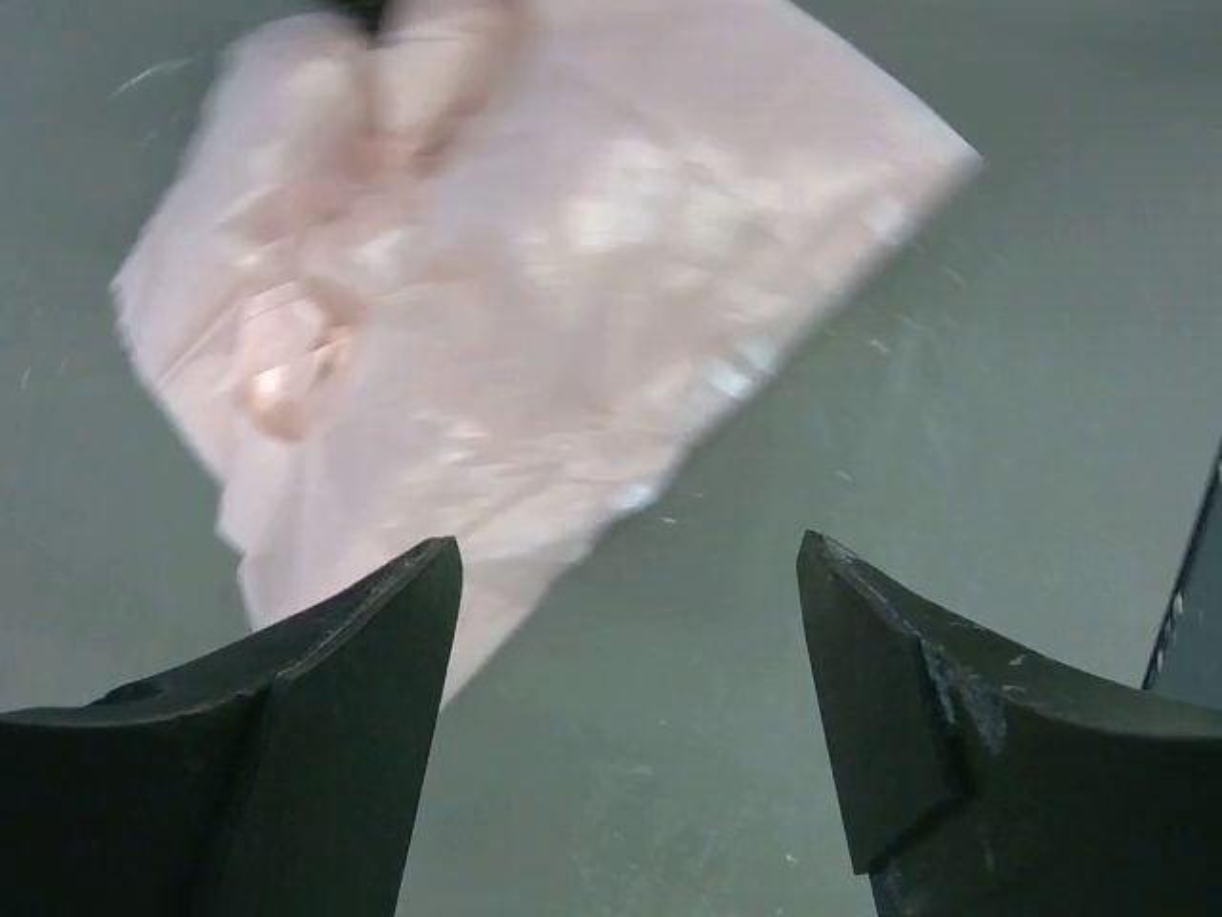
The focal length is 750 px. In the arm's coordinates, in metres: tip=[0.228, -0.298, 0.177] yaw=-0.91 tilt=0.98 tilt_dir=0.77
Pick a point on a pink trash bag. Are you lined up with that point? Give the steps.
Pink trash bag: pixel (464, 266)
Spot straight below the gripper: (692, 546)
Offset right in the image ≈ -0.069 m
Offset up in the image ≈ 0.094 m
Image right, in the arm's axes = (cos(yaw), sin(yaw)) = (cos(-0.91), sin(-0.91)) = (0.614, -0.790)
Image up, in the arm's axes = (-sin(yaw), cos(yaw)) = (0.790, 0.614)
Move = offset right * image right + offset up * image up = -0.069 * (0.614, -0.790) + 0.094 * (0.790, 0.614) = (0.032, 0.112) m
Goal = tip + move = (0.228, -0.298) + (0.032, 0.112) = (0.260, -0.186) m
Length of the move = sqrt(0.032^2 + 0.112^2) = 0.116 m
Lined up (within 0.02 m)? 0.116 >= 0.02, so no
